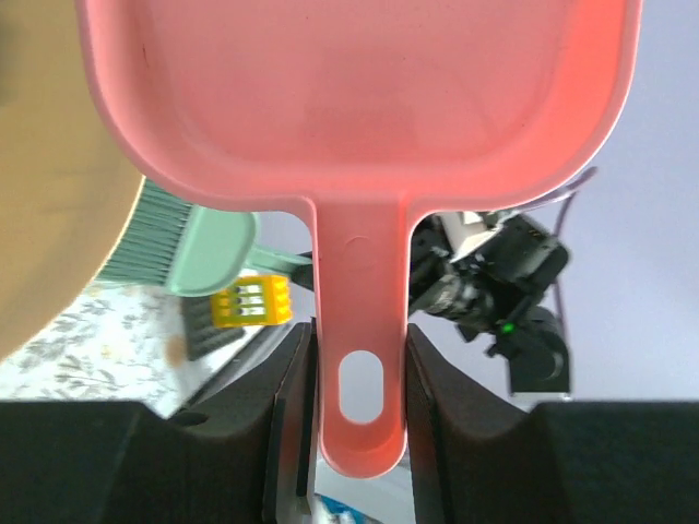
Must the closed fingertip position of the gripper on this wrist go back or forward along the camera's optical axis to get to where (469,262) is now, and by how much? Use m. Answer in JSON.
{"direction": "forward", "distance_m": 0.276}

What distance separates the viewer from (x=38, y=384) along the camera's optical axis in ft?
1.309

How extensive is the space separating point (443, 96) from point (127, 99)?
80 mm

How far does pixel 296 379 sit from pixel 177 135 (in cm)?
7.6

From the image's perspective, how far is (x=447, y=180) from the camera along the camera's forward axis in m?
0.129

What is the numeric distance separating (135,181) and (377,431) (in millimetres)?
126

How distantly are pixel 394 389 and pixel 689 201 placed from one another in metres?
0.761

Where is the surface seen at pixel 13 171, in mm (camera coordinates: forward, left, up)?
(179, 126, 34)

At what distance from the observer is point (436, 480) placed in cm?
6.5

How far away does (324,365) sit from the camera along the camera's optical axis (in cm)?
13.1

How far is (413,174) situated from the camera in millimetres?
132

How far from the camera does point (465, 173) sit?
13.2 cm

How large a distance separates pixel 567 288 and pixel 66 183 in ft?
2.430

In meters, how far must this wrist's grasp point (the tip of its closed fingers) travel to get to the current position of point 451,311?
0.279

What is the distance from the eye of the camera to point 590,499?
0.030 m

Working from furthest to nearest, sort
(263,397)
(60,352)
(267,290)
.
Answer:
(267,290) → (60,352) → (263,397)

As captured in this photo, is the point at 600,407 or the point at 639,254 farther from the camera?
the point at 639,254

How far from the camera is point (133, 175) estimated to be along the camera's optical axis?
0.179 metres

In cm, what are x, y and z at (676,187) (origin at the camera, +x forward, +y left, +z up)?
(68.7, -49.5, 11.3)

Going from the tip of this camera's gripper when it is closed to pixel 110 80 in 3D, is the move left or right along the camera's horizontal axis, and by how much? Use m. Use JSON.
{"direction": "left", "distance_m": 0.060}

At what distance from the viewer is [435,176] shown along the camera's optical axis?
13.1 cm

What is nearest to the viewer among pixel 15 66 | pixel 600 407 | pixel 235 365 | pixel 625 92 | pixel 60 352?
pixel 600 407

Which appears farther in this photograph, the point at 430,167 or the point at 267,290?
the point at 267,290

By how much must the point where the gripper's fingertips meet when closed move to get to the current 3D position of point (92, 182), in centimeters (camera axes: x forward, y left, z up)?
(2.9, 9.9, 5.0)

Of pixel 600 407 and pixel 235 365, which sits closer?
pixel 600 407

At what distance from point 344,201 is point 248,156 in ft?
0.108

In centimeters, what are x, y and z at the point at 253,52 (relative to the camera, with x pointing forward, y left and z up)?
(12.0, 2.4, 5.3)
